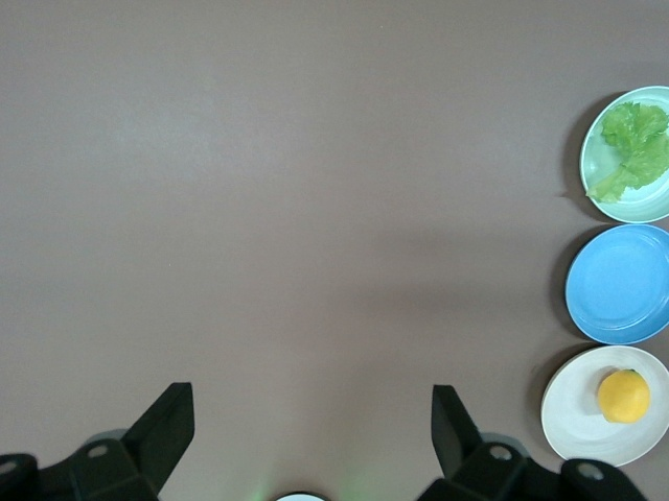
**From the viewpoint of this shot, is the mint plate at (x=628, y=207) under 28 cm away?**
no

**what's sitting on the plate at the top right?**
it's a leafy green piece of lettuce.

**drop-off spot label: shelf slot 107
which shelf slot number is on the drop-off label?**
slot 107

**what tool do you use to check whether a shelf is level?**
a spirit level

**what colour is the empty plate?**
the empty plate is blue.

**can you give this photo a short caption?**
three plates beside a robot gripper

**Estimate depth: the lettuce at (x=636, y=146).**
It's 60.3 cm away.

